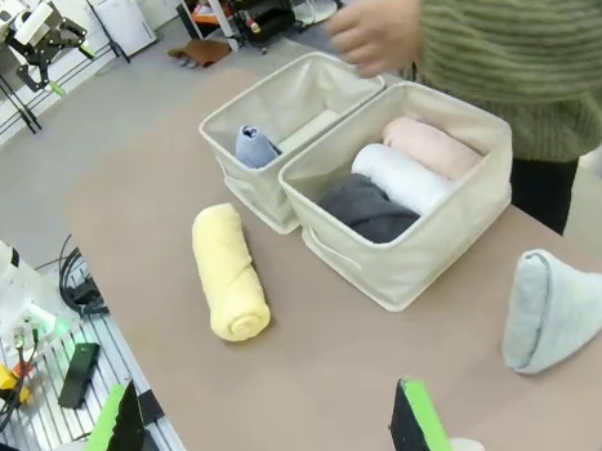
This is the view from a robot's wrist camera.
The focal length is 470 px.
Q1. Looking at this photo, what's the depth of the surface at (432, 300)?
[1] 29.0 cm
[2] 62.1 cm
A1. [2] 62.1 cm

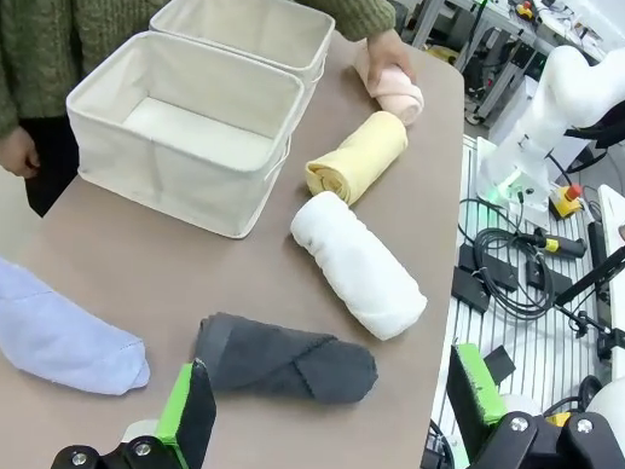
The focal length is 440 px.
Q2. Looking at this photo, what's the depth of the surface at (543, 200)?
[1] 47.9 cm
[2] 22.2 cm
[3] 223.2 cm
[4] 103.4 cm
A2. [4] 103.4 cm

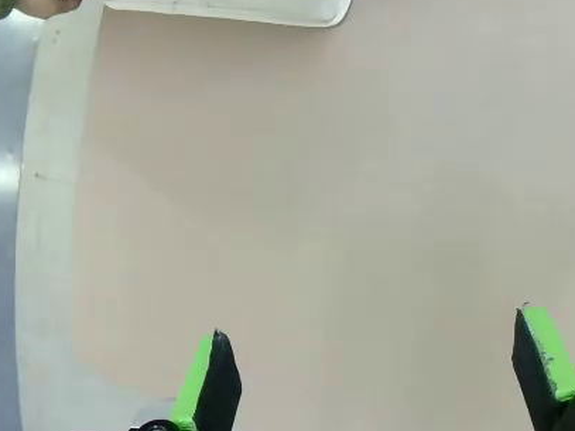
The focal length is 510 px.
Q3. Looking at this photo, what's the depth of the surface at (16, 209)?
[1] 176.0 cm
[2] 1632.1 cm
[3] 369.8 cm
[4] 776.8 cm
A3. [1] 176.0 cm

